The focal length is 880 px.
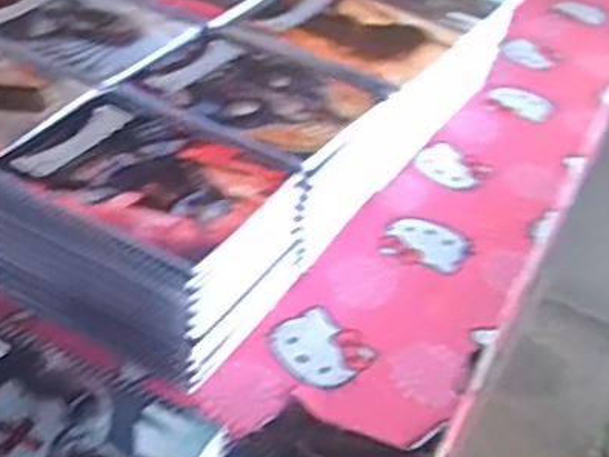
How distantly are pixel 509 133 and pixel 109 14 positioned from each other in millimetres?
496

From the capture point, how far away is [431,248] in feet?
2.832

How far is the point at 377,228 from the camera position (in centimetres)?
87.5

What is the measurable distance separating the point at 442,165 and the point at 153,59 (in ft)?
1.119

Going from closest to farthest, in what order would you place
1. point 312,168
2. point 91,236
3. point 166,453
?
point 166,453
point 91,236
point 312,168

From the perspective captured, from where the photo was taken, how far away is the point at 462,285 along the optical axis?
2.691 ft

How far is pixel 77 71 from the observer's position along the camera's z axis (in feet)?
2.704

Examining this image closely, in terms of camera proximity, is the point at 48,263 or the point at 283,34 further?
the point at 283,34

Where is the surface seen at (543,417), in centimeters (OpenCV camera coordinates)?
(52.1, 41.3, 193.7)

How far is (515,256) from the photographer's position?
86.2cm

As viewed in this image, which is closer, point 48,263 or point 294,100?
point 48,263

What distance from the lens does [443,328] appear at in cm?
76.5

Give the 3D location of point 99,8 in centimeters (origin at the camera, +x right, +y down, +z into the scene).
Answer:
(-21.7, -23.2, 92.3)

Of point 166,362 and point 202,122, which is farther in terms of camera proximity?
point 202,122

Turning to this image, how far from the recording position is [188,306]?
0.619 metres

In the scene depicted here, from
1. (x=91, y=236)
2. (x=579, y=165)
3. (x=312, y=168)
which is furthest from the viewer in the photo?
(x=579, y=165)

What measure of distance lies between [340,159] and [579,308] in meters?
1.706

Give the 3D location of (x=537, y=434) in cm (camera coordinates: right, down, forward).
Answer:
(49.7, 44.1, 189.6)

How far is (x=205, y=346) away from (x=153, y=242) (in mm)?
90

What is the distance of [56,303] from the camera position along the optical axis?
0.699 meters

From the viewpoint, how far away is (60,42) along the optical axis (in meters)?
0.855

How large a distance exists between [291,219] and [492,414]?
1.210 m

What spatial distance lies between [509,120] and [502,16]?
0.417 feet
